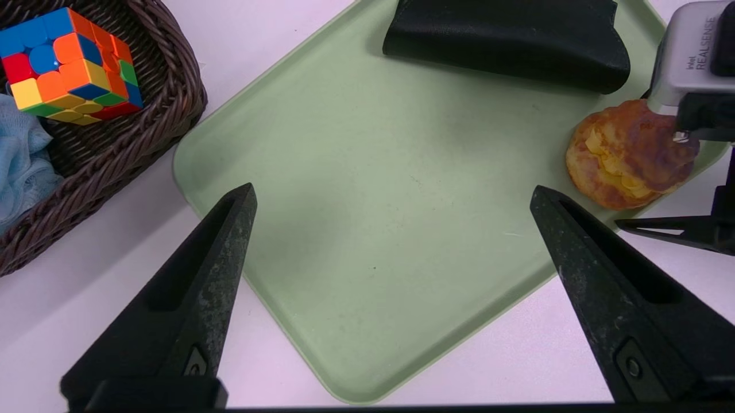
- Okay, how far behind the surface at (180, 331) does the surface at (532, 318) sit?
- Around 230 millimeters
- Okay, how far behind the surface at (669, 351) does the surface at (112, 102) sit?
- Around 209 millimeters
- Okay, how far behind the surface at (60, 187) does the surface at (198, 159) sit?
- Around 93 millimeters
